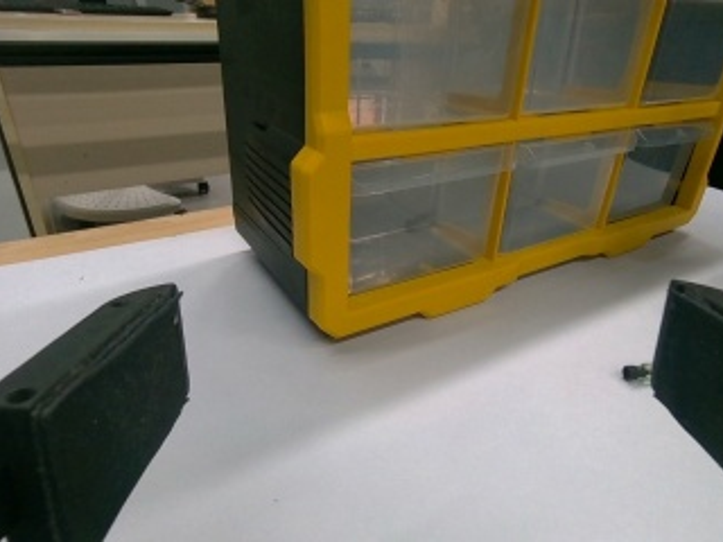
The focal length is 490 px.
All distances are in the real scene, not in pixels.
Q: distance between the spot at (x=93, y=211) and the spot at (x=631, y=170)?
1572 mm
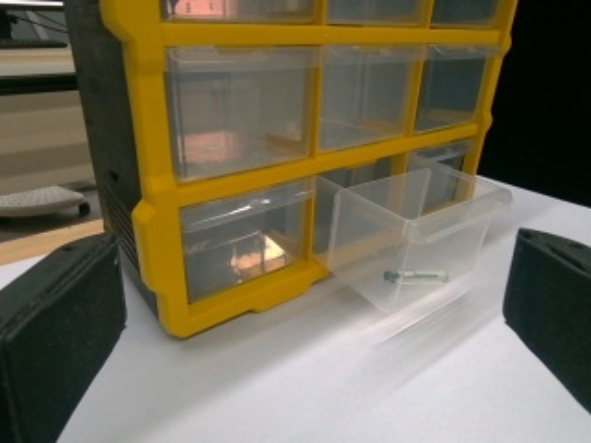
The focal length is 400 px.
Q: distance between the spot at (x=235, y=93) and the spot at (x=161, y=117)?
57 mm
